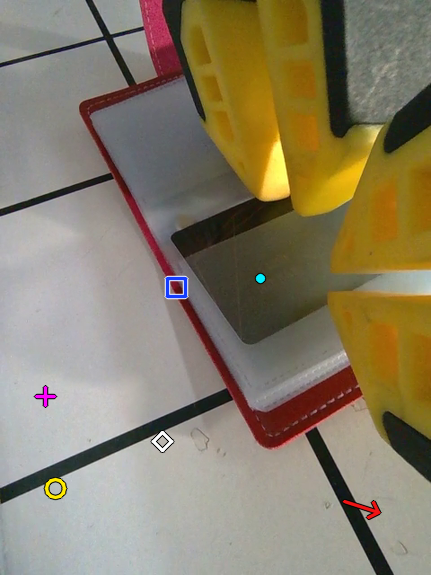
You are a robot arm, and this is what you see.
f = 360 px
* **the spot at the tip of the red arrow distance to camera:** 9.2 cm
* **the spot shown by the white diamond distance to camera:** 10.1 cm
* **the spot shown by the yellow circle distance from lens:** 9.6 cm
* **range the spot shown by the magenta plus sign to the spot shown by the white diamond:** 3.9 cm
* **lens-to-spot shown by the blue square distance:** 12.0 cm
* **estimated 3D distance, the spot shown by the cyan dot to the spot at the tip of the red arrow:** 7.1 cm
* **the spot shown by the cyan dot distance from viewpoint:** 11.2 cm
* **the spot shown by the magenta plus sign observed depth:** 10.7 cm
